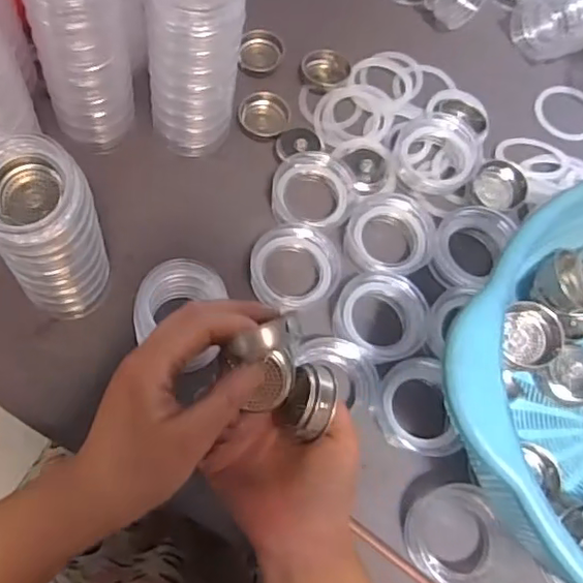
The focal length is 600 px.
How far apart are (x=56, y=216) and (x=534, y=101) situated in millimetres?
480

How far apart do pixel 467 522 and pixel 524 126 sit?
36.8cm

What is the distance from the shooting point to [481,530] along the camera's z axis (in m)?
0.47

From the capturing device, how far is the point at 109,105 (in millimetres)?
483

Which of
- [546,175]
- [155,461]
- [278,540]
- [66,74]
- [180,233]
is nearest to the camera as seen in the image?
[155,461]

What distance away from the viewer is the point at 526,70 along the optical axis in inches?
24.65

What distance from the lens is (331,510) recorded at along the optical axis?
1.111 feet

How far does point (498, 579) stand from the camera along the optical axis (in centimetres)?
44.8

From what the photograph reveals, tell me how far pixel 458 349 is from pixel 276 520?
0.444ft

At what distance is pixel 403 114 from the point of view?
0.57 meters

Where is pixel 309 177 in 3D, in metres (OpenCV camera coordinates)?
(0.011, -0.097, 0.522)

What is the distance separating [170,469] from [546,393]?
0.30m

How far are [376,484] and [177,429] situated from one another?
23.1 cm

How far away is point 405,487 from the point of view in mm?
470

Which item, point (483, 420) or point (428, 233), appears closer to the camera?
point (483, 420)

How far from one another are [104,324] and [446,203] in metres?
0.31

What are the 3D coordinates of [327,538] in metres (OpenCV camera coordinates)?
(0.015, 0.131, 0.334)

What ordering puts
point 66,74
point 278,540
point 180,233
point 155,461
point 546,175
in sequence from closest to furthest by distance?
1. point 155,461
2. point 278,540
3. point 66,74
4. point 180,233
5. point 546,175

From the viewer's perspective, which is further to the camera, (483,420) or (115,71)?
(115,71)

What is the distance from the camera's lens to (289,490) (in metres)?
0.34

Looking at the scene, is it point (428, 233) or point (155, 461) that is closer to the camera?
point (155, 461)

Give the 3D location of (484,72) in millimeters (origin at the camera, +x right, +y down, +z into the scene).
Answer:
(184, -219, 645)

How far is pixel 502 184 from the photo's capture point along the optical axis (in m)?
0.55
